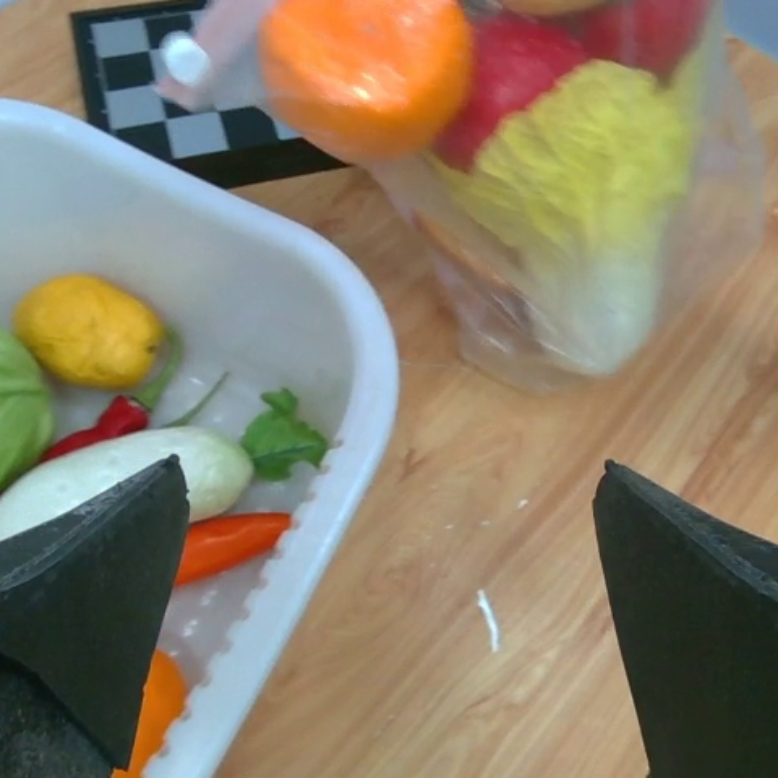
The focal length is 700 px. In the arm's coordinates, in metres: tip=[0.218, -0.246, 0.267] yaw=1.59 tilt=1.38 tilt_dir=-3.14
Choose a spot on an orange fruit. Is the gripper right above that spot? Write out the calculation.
Orange fruit: at (363, 57)
Going straight down, the gripper lands at: (365, 653)
Offset right in the picture ≈ -0.010 m
Offset up in the picture ≈ 0.176 m
Picture right, in the arm's axes = (cos(yaw), sin(yaw)) = (cos(1.59), sin(1.59)) = (-0.019, 1.000)
Picture up, in the arm's axes = (-sin(yaw), cos(yaw)) = (-1.000, -0.019)
Move = offset right × picture right + offset up × picture up = -0.010 × (-0.019, 1.000) + 0.176 × (-1.000, -0.019) = (-0.176, -0.013) m
Goal = tip + move = (0.218, -0.246) + (-0.176, -0.013) = (0.042, -0.259) m
Distance to move = √((-0.176)² + (-0.013)²) = 0.176 m
Lined up (within 0.02 m)? 0.176 ≥ 0.02, so no
